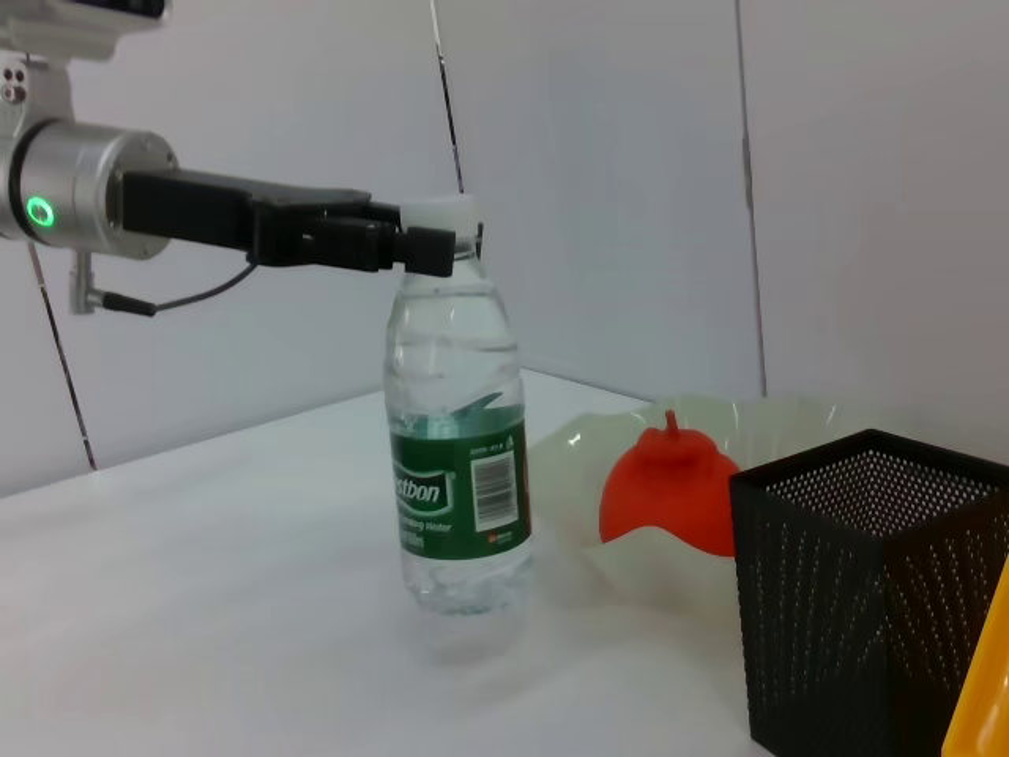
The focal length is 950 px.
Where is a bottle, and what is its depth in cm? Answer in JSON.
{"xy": [453, 382], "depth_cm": 42.9}
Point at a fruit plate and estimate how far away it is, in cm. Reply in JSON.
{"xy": [650, 568], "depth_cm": 45.4}
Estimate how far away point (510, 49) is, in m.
0.838
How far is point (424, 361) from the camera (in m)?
0.429
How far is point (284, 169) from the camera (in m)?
0.891
